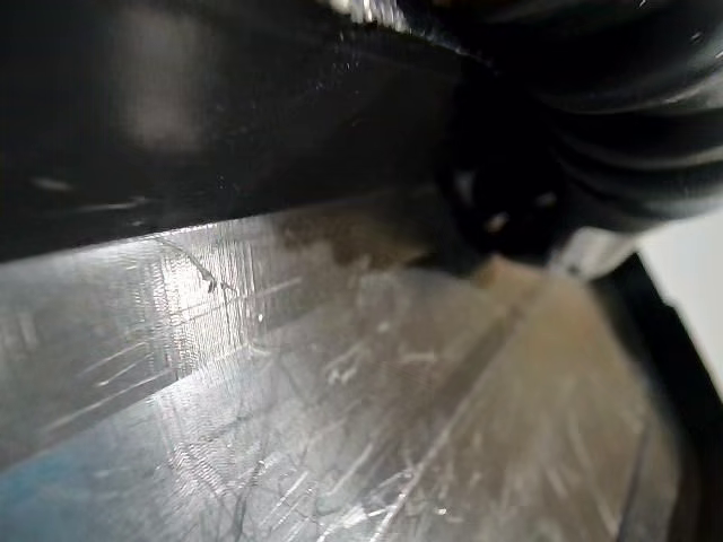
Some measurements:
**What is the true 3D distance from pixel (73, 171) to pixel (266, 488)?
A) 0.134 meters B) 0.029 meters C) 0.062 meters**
C) 0.062 meters

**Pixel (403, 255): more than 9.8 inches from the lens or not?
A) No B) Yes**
A) No

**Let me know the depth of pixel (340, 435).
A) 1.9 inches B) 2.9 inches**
B) 2.9 inches

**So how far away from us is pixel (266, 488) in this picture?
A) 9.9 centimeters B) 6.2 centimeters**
B) 6.2 centimeters

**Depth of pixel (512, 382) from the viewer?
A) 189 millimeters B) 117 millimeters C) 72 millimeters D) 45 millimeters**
B) 117 millimeters

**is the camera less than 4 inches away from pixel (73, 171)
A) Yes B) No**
A) Yes

